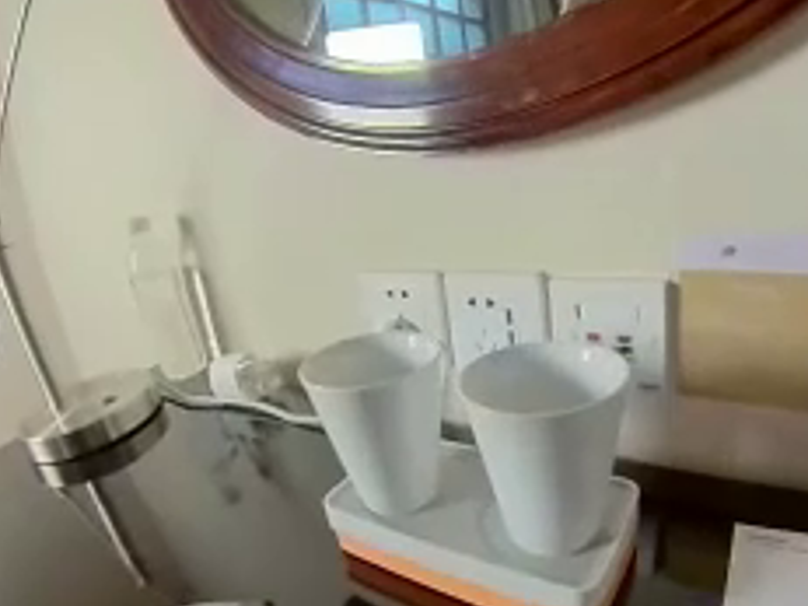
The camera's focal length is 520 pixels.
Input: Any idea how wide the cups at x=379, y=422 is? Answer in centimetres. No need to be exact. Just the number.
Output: 7
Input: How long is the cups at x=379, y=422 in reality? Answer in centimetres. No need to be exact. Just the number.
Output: 11
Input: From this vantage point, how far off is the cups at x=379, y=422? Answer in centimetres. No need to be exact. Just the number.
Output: 28
